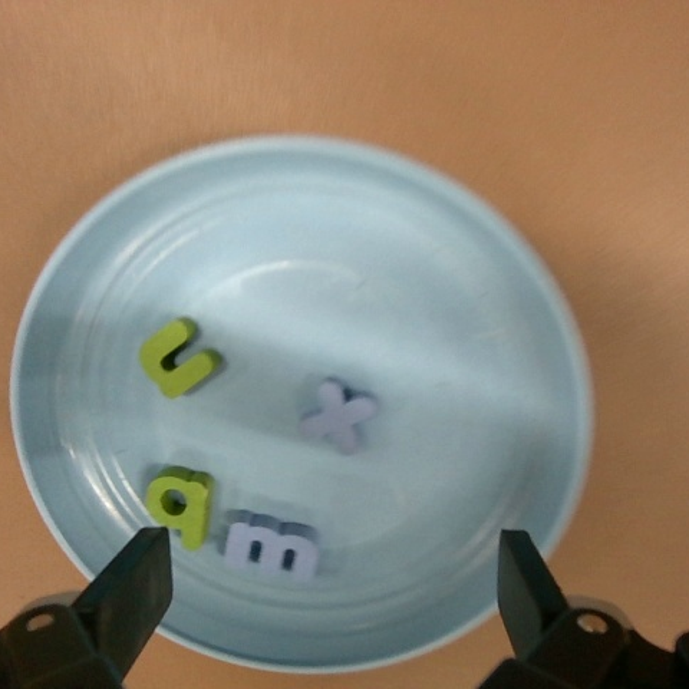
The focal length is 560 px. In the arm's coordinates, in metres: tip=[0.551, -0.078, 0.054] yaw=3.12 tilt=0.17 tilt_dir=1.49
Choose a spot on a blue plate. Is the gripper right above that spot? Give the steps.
Blue plate: at (325, 261)
Where the gripper would land: (344, 470)
Offset right in the image ≈ -0.004 m
Offset up in the image ≈ 0.083 m
Image right, in the arm's axes = (cos(yaw), sin(yaw)) = (cos(3.12), sin(3.12)) = (-1.000, 0.022)
Image up, in the arm's axes = (-sin(yaw), cos(yaw)) = (-0.022, -1.000)
Move = offset right * image right + offset up * image up = -0.004 * (-1.000, 0.022) + 0.083 * (-0.022, -1.000) = (0.002, -0.083) m
New position = tip + move = (0.551, -0.078) + (0.002, -0.083) = (0.553, -0.161) m
Distance to move = sqrt(0.002^2 + (-0.083)^2) = 0.083 m
Lined up (within 0.02 m)? 0.083 >= 0.02, so no
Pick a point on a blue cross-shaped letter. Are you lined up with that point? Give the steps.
Blue cross-shaped letter: at (343, 409)
Where the gripper would land: (344, 470)
Offset right in the image ≈ 0.001 m
Offset up in the image ≈ 0.028 m
Image right, in the arm's axes = (cos(yaw), sin(yaw)) = (cos(3.12), sin(3.12)) = (-1.000, 0.022)
Image up, in the arm's axes = (-sin(yaw), cos(yaw)) = (-0.022, -1.000)
Move = offset right * image right + offset up * image up = 0.001 * (-1.000, 0.022) + 0.028 * (-0.022, -1.000) = (-0.002, -0.028) m
New position = tip + move = (0.551, -0.078) + (-0.002, -0.028) = (0.549, -0.106) m
Distance to move = sqrt((-0.002)^2 + (-0.028)^2) = 0.028 m
Lined up (within 0.02 m)? 0.028 >= 0.02, so no
